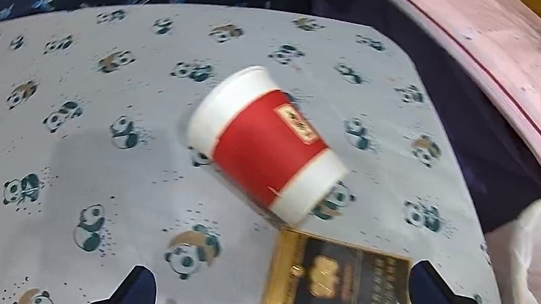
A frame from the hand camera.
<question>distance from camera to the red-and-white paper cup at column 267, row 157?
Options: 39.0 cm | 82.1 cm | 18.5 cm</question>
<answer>18.5 cm</answer>
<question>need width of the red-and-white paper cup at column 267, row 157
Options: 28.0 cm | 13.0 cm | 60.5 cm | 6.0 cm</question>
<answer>6.0 cm</answer>
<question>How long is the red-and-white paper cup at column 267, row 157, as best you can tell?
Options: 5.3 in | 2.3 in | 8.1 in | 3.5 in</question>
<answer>3.5 in</answer>
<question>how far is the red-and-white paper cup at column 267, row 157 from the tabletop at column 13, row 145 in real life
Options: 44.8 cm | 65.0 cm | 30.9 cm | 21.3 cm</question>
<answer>21.3 cm</answer>
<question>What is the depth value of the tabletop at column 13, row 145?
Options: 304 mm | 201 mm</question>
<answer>201 mm</answer>
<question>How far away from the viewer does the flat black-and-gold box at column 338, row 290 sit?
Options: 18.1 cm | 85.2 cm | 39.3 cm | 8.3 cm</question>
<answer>18.1 cm</answer>
